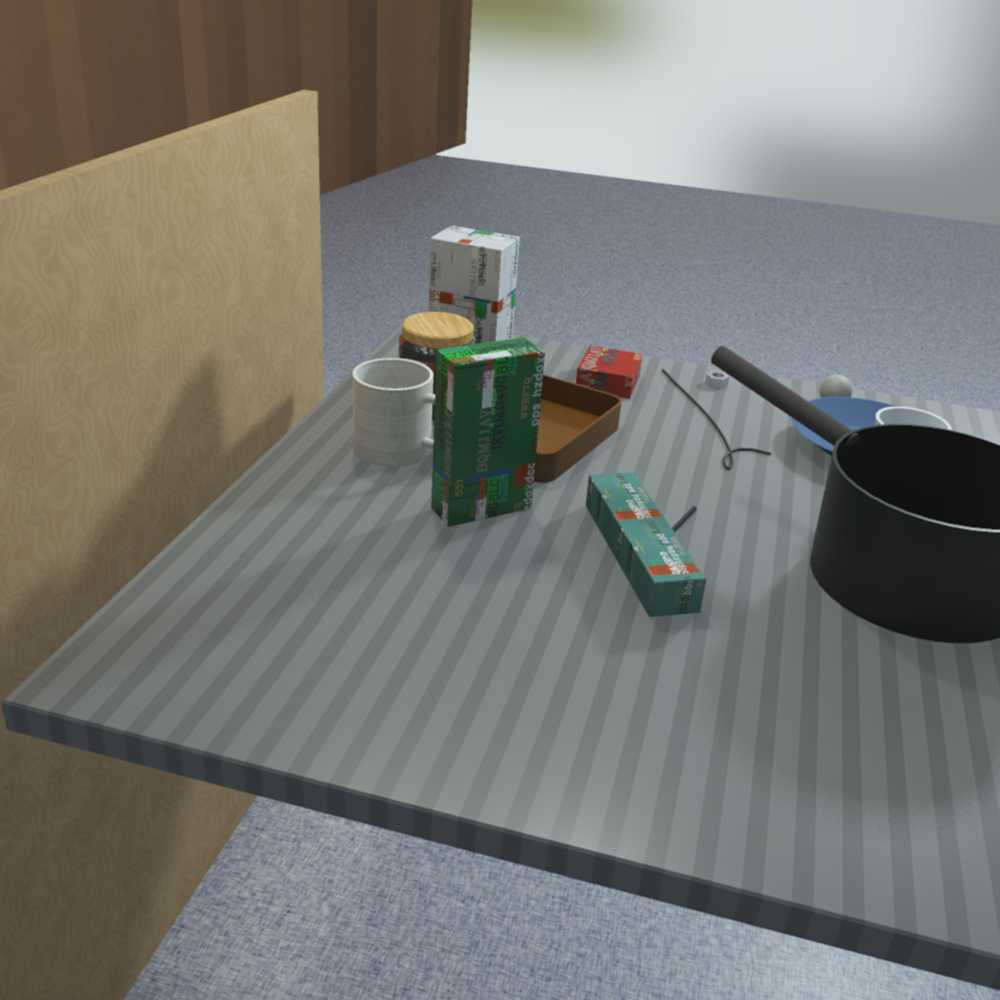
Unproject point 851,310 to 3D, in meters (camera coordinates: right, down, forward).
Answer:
(1.287, -0.694, 3.909)

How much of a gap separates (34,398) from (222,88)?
3.505m

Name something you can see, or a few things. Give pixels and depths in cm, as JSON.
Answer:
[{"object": "ball", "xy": [836, 387], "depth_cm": 132.0}]

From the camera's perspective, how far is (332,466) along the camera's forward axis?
1.128 metres

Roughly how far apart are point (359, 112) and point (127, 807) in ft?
14.068

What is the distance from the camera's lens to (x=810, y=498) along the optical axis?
1132 millimetres

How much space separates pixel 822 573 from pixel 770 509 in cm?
14.0

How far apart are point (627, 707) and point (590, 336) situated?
2.790m

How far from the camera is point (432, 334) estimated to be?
1.191m

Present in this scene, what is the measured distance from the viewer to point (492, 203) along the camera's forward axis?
4919 mm

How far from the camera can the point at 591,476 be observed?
3.499 ft

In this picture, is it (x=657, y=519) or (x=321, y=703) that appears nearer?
(x=321, y=703)

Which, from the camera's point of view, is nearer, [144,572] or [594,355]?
[144,572]

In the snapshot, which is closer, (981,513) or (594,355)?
(981,513)

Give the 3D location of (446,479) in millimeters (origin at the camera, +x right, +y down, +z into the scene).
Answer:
(-51, -20, 1017)

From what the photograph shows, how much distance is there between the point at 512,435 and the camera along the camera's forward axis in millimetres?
1020

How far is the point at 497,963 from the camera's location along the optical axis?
1445 mm

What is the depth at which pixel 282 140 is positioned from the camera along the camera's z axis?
1.350m
